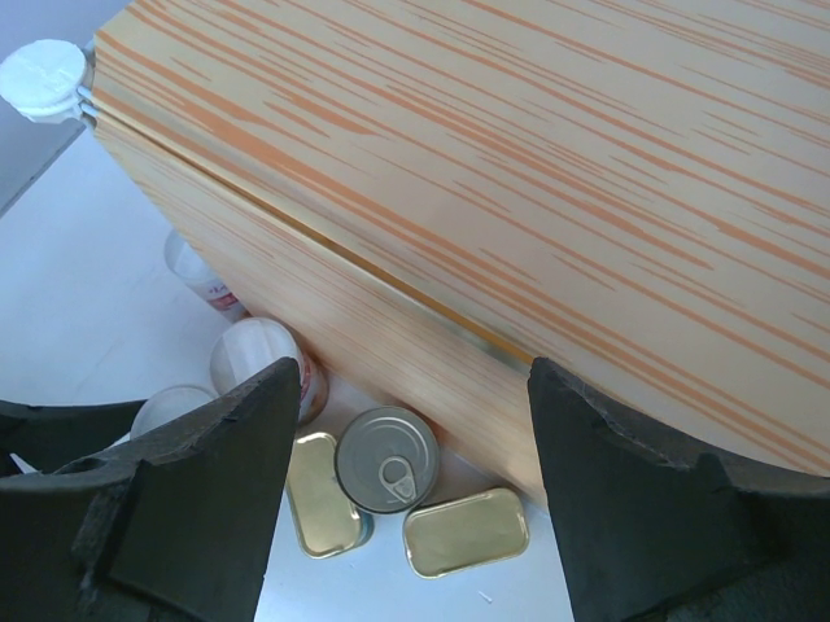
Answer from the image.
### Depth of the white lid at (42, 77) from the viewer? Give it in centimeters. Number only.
20.5

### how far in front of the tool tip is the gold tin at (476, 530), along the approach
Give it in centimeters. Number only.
3.0

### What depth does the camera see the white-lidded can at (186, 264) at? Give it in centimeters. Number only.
40.3

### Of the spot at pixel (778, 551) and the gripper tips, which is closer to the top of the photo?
the gripper tips

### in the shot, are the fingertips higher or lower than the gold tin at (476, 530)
higher

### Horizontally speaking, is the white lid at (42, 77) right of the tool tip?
no

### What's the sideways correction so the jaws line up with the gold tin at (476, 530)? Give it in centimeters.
4.6 right

